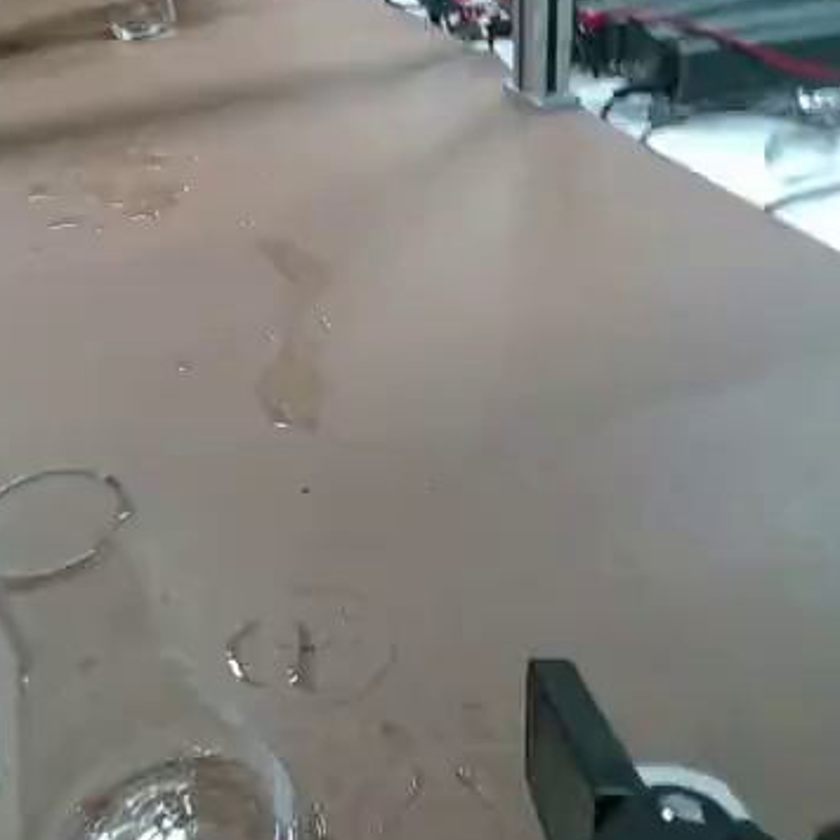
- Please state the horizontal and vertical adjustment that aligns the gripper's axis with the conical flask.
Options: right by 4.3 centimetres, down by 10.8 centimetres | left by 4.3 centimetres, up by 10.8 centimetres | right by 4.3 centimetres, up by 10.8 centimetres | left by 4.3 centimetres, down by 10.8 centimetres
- left by 4.3 centimetres, down by 10.8 centimetres
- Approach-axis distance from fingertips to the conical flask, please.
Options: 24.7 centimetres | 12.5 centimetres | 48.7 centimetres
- 12.5 centimetres
